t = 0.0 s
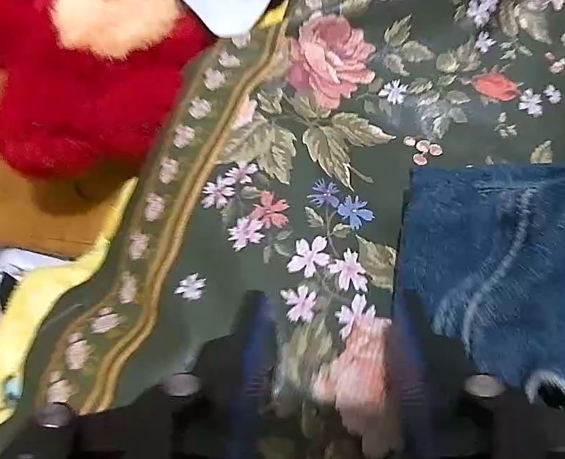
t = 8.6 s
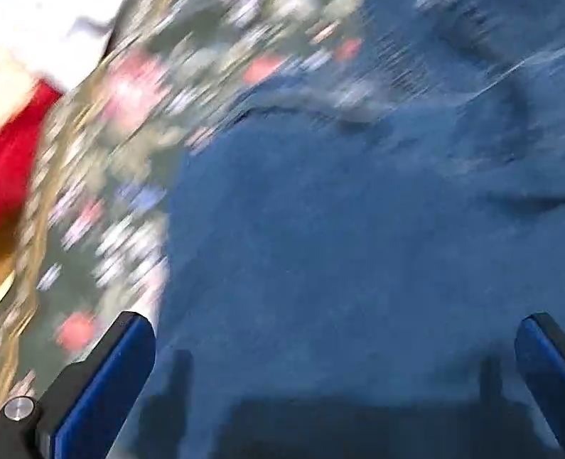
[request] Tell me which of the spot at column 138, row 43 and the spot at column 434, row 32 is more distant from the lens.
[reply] My answer is the spot at column 138, row 43.
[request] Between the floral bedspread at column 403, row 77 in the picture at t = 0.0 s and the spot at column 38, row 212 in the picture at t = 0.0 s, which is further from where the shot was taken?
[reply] The spot at column 38, row 212 in the picture at t = 0.0 s.
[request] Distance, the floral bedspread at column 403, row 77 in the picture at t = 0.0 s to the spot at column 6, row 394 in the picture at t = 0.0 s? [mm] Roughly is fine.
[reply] About 281 mm apart.
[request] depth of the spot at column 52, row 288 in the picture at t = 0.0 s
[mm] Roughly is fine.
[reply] It's 188 mm away.
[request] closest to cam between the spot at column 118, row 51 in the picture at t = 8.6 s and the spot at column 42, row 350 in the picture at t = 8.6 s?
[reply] The spot at column 42, row 350 in the picture at t = 8.6 s sits closer.
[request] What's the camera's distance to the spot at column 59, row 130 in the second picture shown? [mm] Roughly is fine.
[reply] Somewhere near 268 mm.
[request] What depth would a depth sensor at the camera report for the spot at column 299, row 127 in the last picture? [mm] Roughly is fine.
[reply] 200 mm.
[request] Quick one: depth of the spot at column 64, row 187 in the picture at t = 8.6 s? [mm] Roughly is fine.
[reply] Close to 239 mm.
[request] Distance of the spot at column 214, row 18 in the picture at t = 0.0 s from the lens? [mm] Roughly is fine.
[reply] Roughly 304 mm.
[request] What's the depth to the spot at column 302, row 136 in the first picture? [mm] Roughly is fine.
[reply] About 191 mm.
